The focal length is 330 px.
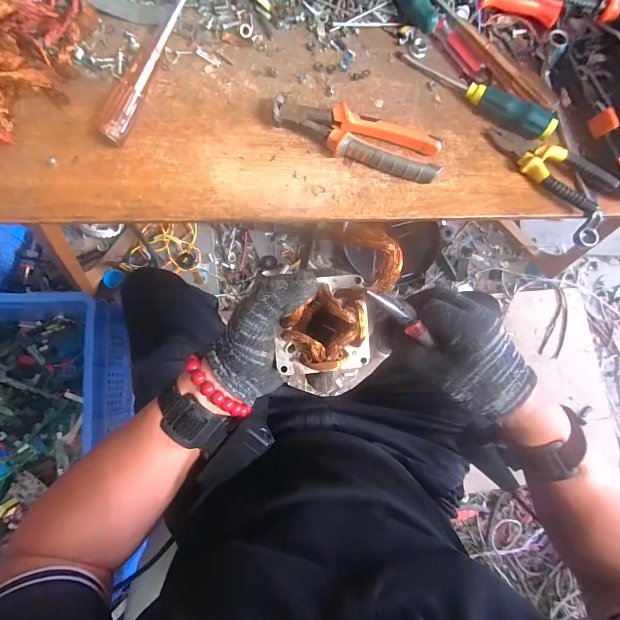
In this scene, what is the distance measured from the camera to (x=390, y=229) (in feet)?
3.58

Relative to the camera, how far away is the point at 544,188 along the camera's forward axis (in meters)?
0.40

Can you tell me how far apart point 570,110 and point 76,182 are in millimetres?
587

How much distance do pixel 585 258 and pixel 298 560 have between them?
1.55m

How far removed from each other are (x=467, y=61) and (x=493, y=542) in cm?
124.6

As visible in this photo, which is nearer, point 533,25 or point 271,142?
point 271,142

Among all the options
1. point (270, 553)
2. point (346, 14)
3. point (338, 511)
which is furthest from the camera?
point (346, 14)

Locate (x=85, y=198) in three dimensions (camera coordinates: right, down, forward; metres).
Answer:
(-0.234, -0.116, 0.345)

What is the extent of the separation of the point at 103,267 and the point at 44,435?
1.584ft

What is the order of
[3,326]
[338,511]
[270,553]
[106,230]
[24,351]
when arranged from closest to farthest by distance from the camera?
[270,553] < [338,511] < [24,351] < [3,326] < [106,230]

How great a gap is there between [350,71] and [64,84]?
31.9 centimetres

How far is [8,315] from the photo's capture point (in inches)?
33.60

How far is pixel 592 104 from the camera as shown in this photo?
401mm

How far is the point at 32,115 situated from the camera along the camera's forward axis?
1.144ft

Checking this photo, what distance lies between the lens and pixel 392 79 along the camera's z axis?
40.2 centimetres

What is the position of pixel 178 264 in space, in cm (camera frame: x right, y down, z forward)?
(-41.2, -14.3, 103.7)

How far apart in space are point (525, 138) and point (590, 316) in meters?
1.15

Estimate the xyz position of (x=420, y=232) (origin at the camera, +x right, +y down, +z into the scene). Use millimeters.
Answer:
(357, -251, 1071)

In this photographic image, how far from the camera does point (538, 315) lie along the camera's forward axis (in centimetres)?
115.0

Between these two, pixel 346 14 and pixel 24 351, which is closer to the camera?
pixel 346 14

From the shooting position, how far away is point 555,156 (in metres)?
0.39

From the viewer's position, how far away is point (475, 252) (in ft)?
3.94
